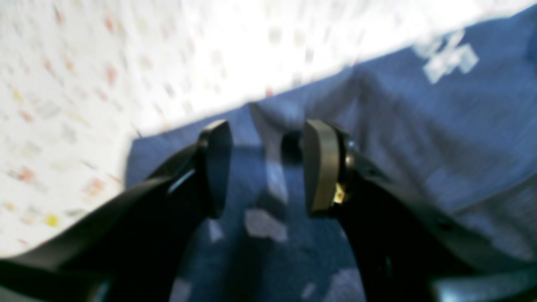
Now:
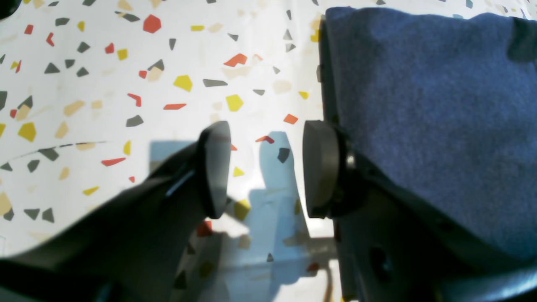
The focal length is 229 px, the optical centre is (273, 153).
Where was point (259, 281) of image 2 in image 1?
out of view
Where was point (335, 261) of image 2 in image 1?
out of view
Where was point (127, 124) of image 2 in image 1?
hidden
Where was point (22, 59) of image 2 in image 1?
out of view
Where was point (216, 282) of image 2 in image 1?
out of view
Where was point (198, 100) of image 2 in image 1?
hidden
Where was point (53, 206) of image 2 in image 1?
out of view
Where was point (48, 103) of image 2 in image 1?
out of view
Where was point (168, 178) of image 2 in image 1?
on the gripper
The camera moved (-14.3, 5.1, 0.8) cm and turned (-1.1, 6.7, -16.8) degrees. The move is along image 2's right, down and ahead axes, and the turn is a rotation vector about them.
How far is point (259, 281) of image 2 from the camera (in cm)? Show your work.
In image 1: out of view, so can't triangulate
Estimated depth ≈ 13.3 cm
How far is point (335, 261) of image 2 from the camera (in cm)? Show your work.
In image 1: out of view, so can't triangulate
Estimated depth ≈ 13.9 cm
